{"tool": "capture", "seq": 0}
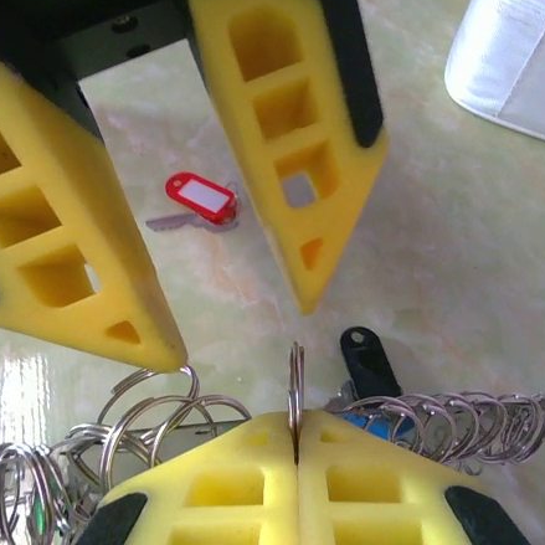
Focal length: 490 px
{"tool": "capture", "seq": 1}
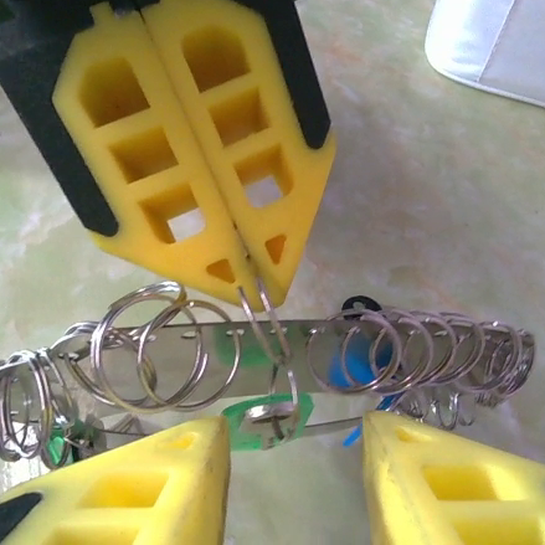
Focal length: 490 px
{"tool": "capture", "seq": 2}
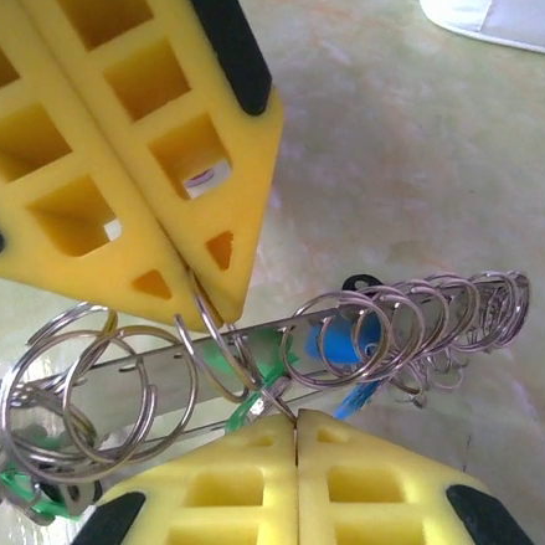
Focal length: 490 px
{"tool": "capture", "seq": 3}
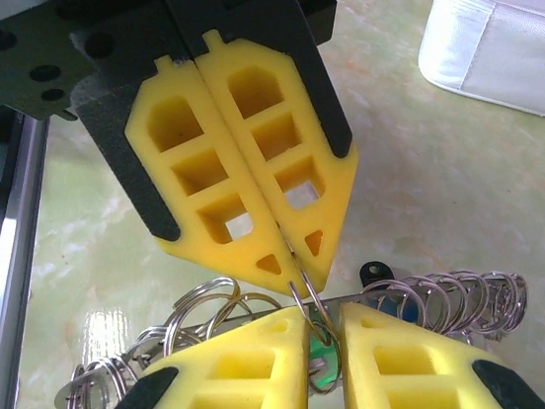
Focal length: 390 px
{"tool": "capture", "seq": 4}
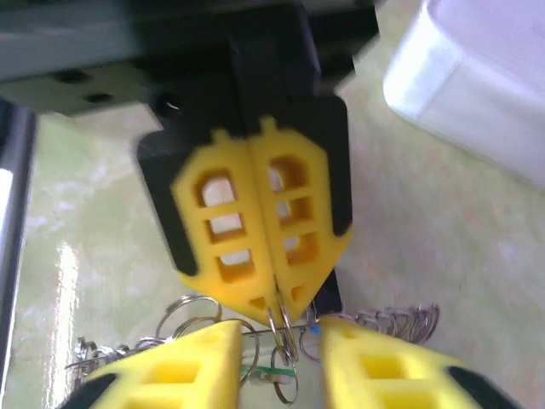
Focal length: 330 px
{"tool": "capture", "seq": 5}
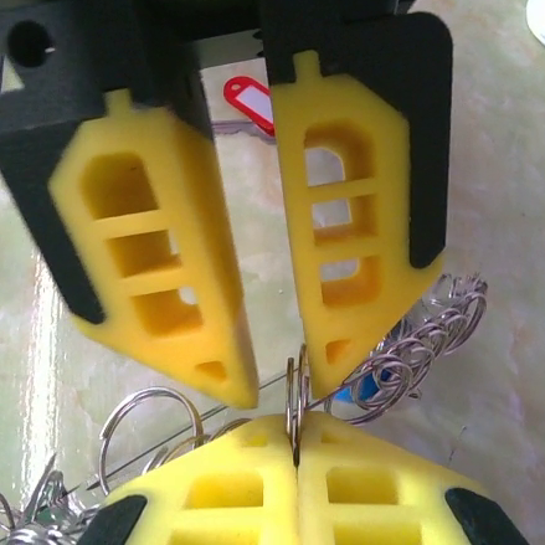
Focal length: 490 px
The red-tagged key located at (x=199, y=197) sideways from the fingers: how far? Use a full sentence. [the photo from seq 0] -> Relative to the jaws, the side-to-side position of the red-tagged key located at (x=199, y=197) is 54 millimetres to the left.
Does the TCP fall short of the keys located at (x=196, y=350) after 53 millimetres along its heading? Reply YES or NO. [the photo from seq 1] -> NO
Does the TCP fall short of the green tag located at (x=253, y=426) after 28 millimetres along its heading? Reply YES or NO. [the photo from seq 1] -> NO
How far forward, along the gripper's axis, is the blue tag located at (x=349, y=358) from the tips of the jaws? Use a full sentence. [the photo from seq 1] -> Along the tool axis, the blue tag located at (x=349, y=358) sits beyond the tool tip by 28 millimetres.
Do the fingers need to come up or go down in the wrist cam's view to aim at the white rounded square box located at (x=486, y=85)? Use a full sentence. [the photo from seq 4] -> To aim directly at the white rounded square box located at (x=486, y=85), the end effector must shift, in its own camera frame, up.
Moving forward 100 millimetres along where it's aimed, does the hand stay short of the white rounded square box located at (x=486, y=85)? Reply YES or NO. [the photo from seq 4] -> YES
